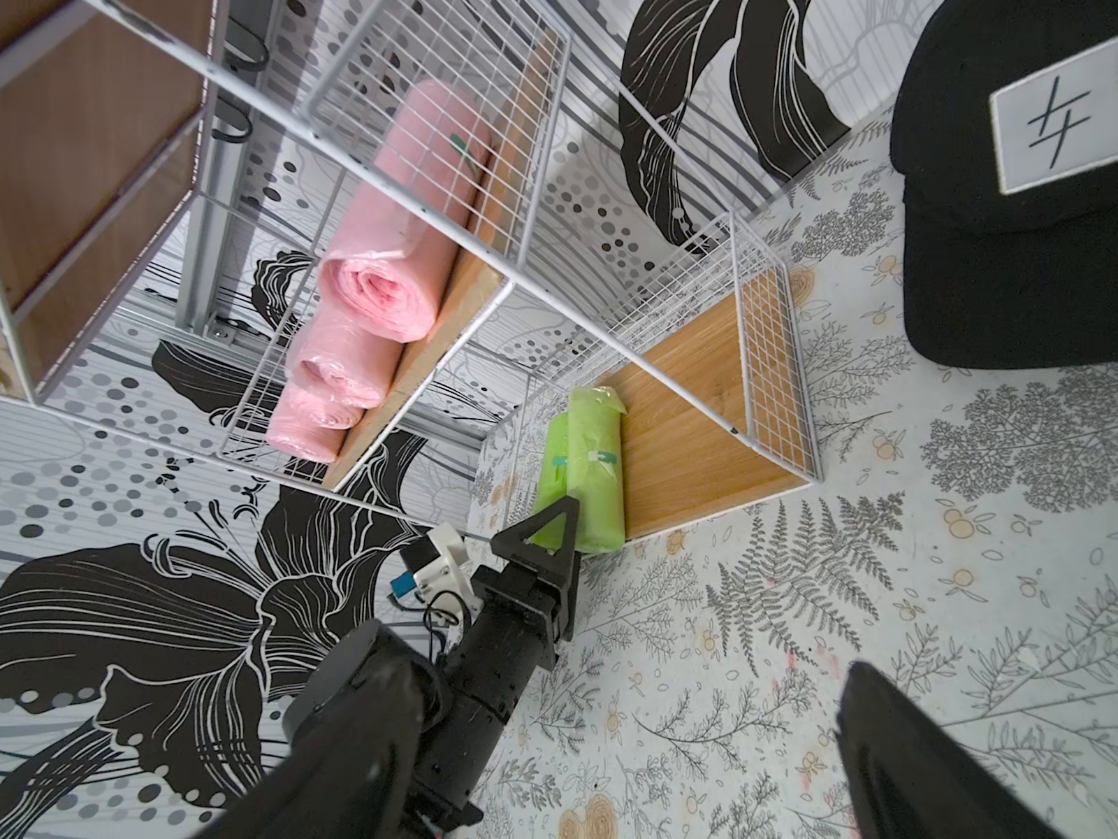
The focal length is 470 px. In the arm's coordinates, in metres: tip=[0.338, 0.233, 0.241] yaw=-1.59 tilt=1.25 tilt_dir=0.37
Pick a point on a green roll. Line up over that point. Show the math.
Green roll: pixel (594, 403)
Where the gripper would land: (1002, 738)
Offset right in the image ≈ -0.239 m
Offset up in the image ≈ 0.277 m
Image right, in the arm's axes = (cos(yaw), sin(yaw)) = (cos(-1.59), sin(-1.59)) = (-0.019, -1.000)
Image up, in the arm's axes = (-sin(yaw), cos(yaw)) = (1.000, -0.019)
Move = offset right · image right + offset up · image up = -0.239 · (-0.019, -1.000) + 0.277 · (1.000, -0.019) = (0.282, 0.234) m
Goal = tip + move = (0.338, 0.233) + (0.282, 0.234) = (0.620, 0.467) m
Length of the move = √(0.282² + 0.234²) = 0.366 m
Lined up before the move (within 0.02 m)? 0.366 ≥ 0.02, so no
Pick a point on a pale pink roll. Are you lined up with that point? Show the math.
Pale pink roll: pixel (338, 359)
Where the gripper would land: (1002, 738)
Offset right in the image ≈ -0.155 m
Offset up in the image ≈ 0.147 m
Image right, in the arm's axes = (cos(yaw), sin(yaw)) = (cos(-1.59), sin(-1.59)) = (-0.019, -1.000)
Image up, in the arm's axes = (-sin(yaw), cos(yaw)) = (1.000, -0.019)
Move = offset right · image right + offset up · image up = -0.155 · (-0.019, -1.000) + 0.147 · (1.000, -0.019) = (0.150, 0.152) m
Goal = tip + move = (0.338, 0.233) + (0.150, 0.152) = (0.488, 0.385) m
Length of the move = √(0.150² + 0.152²) = 0.214 m
Lined up (within 0.02 m)? 0.214 ≥ 0.02, so no
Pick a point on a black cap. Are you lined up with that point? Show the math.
Black cap: pixel (1098, 129)
Where the gripper would land: (1002, 738)
Offset right in the image ≈ 0.143 m
Offset up in the image ≈ 0.222 m
Image right, in the arm's axes = (cos(yaw), sin(yaw)) = (cos(-1.59), sin(-1.59)) = (-0.019, -1.000)
Image up, in the arm's axes = (-sin(yaw), cos(yaw)) = (1.000, -0.019)
Move = offset right · image right + offset up · image up = 0.143 · (-0.019, -1.000) + 0.222 · (1.000, -0.019) = (0.219, -0.147) m
Goal = tip + move = (0.338, 0.233) + (0.219, -0.147) = (0.557, 0.086) m
Length of the move = √(0.219² + (-0.147)²) = 0.264 m
Lined up (within 0.02 m)? 0.264 ≥ 0.02, so no
